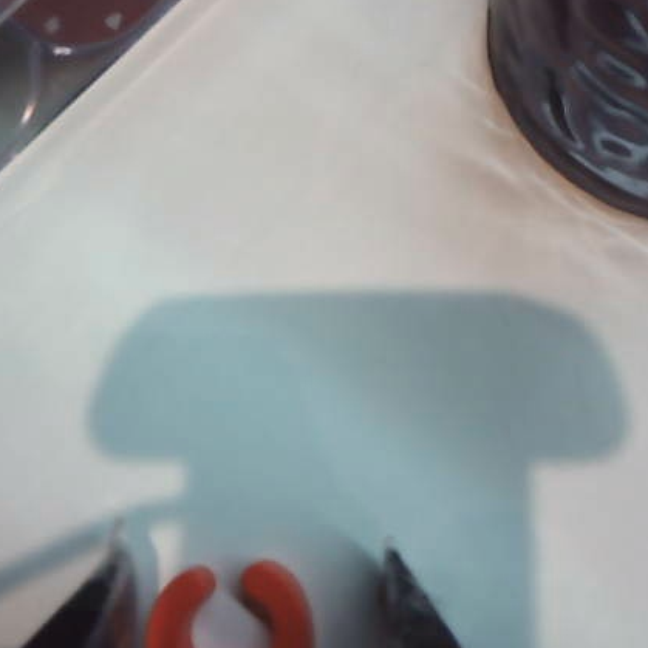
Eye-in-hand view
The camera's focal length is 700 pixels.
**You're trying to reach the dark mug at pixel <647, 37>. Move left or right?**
Right.

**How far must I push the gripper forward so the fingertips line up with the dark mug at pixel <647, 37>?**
2.2 centimetres.

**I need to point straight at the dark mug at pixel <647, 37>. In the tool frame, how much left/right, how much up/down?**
Right by 4.5 centimetres / up by 6.4 centimetres.

